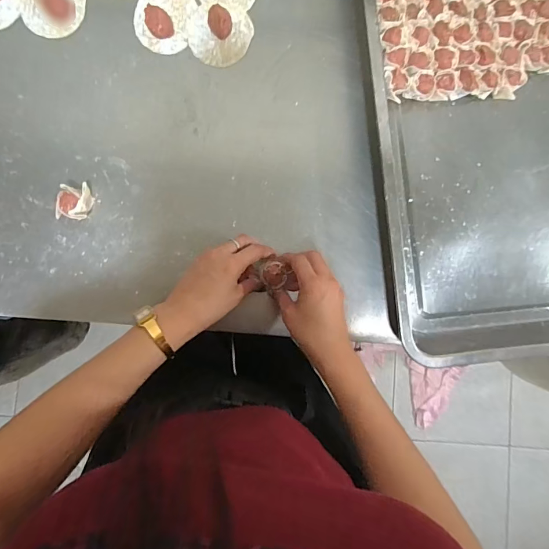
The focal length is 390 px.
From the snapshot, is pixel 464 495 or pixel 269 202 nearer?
pixel 269 202

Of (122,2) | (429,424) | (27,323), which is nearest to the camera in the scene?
(122,2)

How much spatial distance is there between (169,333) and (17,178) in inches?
10.90

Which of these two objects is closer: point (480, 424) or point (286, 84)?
point (286, 84)

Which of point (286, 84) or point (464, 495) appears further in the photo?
point (464, 495)

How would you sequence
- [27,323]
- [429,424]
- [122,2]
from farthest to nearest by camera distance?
[429,424] > [27,323] > [122,2]

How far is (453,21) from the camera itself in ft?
1.57

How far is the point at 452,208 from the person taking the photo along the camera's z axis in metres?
0.52

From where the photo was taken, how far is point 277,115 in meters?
0.49

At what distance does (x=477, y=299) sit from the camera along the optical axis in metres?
0.53

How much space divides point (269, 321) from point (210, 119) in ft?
0.87

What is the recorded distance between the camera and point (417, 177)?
51.5 centimetres

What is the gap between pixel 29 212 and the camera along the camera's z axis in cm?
45.8

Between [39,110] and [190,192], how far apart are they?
21.4cm

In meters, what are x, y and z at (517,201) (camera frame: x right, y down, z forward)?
(0.320, -0.102, 0.535)

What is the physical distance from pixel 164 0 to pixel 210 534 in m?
0.55

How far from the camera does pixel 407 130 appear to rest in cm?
50.7

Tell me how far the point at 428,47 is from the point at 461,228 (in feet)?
0.76

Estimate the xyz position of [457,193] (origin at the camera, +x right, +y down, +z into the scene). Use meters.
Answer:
(0.237, -0.110, 0.521)

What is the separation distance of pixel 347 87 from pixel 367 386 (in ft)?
1.19

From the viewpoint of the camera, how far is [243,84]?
1.579 ft

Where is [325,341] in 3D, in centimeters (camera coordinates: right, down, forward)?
(5.0, 6.3, 41.4)

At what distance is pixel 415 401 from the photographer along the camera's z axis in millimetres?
1344
